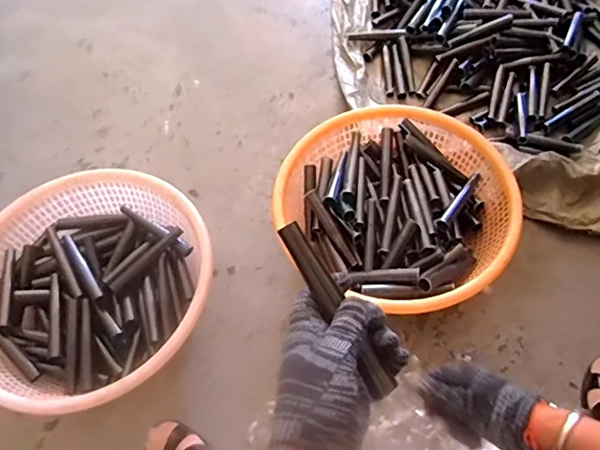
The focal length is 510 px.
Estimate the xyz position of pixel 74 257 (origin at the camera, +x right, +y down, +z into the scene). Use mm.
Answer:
(-381, 56, 878)

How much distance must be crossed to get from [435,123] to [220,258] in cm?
47.2

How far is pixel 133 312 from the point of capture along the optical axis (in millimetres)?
850

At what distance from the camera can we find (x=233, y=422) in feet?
2.757

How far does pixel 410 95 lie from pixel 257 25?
418mm

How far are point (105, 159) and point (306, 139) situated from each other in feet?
1.466

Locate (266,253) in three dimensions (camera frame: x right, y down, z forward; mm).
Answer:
(-64, 54, 974)

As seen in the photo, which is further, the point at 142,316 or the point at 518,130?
the point at 518,130

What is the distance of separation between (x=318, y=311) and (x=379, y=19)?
1.030 meters

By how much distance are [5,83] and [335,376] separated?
4.079ft

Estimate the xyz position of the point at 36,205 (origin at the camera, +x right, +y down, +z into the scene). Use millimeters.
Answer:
(-461, -34, 908)

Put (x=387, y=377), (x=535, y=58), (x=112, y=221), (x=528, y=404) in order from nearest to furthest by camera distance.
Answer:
(x=387, y=377)
(x=528, y=404)
(x=112, y=221)
(x=535, y=58)

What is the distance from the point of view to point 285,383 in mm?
327

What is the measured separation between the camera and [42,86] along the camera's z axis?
121.8cm

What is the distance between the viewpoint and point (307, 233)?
0.912 metres

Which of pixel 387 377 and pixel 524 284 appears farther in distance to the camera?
pixel 524 284

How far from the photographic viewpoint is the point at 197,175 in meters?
1.047

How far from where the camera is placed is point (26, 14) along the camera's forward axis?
1.340 m

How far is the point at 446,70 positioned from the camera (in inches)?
43.07

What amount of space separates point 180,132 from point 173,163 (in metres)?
0.087

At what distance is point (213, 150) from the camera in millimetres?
1078

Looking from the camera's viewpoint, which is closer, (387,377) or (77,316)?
(387,377)

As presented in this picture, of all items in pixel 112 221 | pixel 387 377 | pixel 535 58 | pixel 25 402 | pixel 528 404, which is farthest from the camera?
pixel 535 58
